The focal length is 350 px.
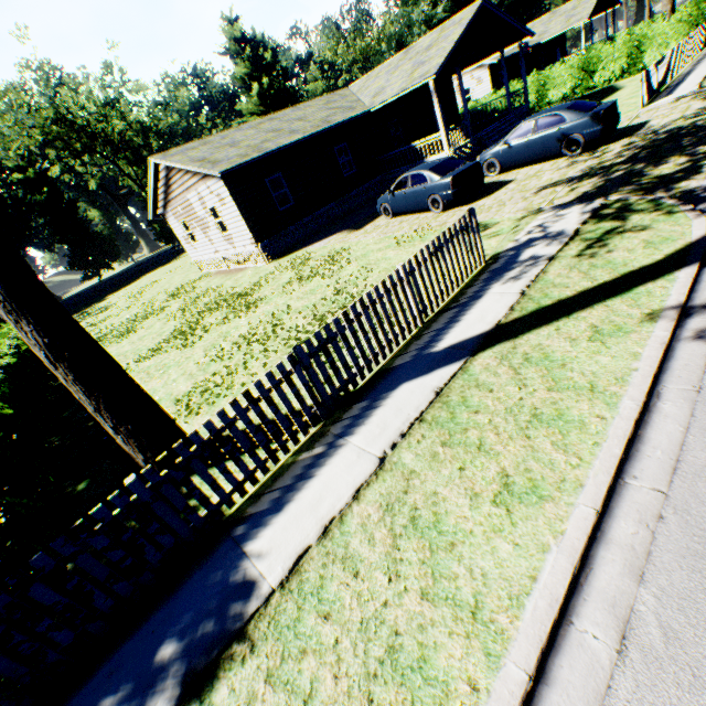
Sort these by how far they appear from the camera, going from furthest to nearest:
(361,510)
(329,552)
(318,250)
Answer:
(318,250)
(361,510)
(329,552)

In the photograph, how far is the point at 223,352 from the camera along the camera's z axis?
32.6 ft

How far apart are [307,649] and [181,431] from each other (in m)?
3.97

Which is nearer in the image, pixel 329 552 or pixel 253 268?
pixel 329 552

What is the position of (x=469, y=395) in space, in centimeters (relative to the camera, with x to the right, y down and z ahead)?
(153, 56, 463)

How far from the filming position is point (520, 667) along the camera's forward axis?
2.36 m

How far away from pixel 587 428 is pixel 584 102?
14.1 m

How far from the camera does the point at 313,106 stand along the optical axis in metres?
22.5

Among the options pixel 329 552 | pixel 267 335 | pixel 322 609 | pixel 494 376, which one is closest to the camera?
pixel 322 609

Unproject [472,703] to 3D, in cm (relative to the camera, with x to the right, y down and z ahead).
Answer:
(78, 229, 231)

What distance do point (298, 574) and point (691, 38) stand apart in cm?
2965

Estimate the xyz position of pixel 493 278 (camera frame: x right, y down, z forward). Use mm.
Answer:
(2823, -1495, 7086)

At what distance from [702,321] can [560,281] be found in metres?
2.04

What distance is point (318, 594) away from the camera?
3273 mm

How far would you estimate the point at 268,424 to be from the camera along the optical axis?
4.86 m

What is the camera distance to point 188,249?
24594 mm

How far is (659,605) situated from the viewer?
243 cm

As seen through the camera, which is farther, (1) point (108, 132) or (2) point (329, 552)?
(1) point (108, 132)

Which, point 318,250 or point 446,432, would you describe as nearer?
point 446,432

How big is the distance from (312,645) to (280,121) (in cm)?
2388

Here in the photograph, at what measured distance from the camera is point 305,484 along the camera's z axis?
4.47 meters

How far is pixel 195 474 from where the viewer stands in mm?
5711

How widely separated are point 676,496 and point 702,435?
752 mm
